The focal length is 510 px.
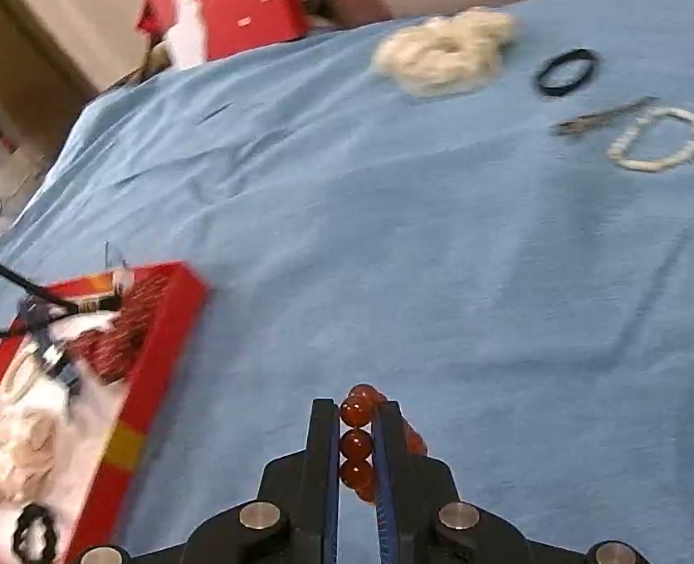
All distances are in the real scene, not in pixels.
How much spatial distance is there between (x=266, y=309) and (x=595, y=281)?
199 millimetres

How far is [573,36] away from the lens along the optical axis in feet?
1.211

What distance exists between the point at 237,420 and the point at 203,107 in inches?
18.09

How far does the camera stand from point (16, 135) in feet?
3.361

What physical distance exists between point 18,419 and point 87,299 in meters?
0.159

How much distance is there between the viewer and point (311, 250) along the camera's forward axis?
1.110 feet

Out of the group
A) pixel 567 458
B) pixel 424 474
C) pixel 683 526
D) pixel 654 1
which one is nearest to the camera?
pixel 424 474

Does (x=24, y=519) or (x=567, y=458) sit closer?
(x=567, y=458)

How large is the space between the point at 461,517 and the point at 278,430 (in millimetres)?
204

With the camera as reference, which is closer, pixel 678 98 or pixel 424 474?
pixel 424 474

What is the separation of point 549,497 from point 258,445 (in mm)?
153

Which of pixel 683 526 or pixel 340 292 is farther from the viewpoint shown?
pixel 340 292

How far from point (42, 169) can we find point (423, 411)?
4.036ft

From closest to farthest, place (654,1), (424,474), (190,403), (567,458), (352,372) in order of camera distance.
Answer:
(424,474), (567,458), (352,372), (190,403), (654,1)

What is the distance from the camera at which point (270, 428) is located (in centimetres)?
26.7

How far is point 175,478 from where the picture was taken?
0.271 meters

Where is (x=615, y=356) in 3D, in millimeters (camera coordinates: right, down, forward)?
(120, 34, 204)

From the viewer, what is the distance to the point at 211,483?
25.8cm

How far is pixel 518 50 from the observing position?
1.278 feet

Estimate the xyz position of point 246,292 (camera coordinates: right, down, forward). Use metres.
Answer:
(-0.068, 0.007, 0.344)

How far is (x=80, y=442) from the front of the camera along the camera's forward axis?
32.0 cm

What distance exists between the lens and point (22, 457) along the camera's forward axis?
29.5cm

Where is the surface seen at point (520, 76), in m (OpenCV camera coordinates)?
(0.136, -0.161, 0.361)
